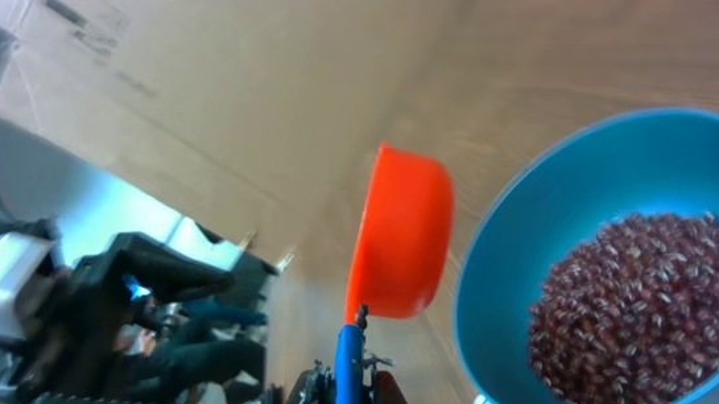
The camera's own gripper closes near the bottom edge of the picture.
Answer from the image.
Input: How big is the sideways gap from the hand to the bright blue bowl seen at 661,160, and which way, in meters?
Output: 0.163 meters to the right, roughly.
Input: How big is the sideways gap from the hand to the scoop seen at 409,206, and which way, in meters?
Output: 0.016 meters to the right, roughly.
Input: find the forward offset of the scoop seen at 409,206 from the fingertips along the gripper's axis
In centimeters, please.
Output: About 6.6 centimeters.
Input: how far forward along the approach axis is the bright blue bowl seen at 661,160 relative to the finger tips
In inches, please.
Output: About 6.2 inches along the axis.
